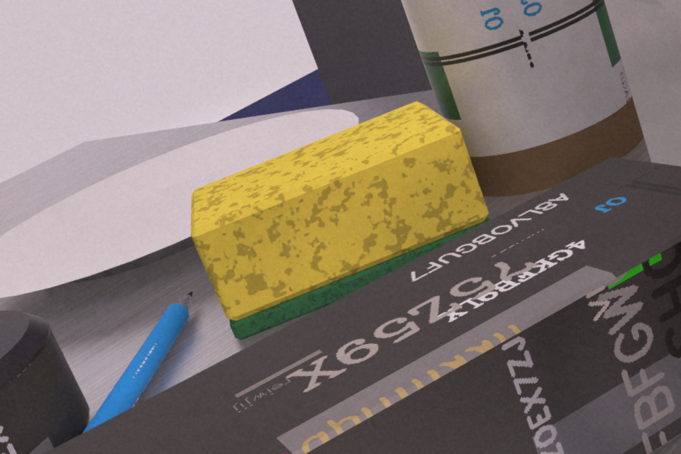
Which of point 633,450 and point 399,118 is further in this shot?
point 399,118

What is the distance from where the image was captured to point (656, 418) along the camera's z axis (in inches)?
7.58

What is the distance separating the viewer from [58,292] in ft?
1.484

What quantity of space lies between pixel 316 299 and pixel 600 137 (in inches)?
4.25

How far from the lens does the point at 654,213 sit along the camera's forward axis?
7.98 inches

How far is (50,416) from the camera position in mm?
277

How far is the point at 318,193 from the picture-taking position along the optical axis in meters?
0.313

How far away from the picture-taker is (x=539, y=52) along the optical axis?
335 millimetres

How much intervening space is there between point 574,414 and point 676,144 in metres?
0.116

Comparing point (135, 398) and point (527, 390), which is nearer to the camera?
point (527, 390)

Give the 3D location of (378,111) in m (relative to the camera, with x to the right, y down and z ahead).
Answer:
(0.020, -0.060, 0.558)

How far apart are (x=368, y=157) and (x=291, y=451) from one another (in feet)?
0.526

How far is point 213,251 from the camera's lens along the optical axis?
313 mm

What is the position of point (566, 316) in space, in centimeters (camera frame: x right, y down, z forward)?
(3.9, 1.5, 18.2)

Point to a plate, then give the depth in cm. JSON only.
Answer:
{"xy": [145, 206], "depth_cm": 53.1}

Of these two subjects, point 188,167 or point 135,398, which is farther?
point 188,167

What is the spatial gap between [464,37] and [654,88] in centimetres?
8.1

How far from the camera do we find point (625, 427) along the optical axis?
0.190 metres
